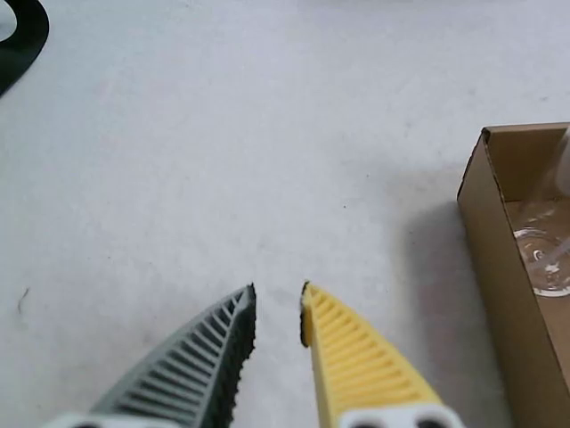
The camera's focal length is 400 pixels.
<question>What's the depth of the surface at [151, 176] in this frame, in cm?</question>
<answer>27.0 cm</answer>
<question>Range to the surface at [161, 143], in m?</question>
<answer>0.287 m</answer>
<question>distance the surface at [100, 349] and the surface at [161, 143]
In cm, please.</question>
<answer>14.4 cm</answer>
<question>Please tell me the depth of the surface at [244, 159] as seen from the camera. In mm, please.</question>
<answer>271 mm</answer>
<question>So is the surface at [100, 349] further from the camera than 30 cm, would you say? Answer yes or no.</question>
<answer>no</answer>
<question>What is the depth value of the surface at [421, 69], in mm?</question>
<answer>302 mm</answer>
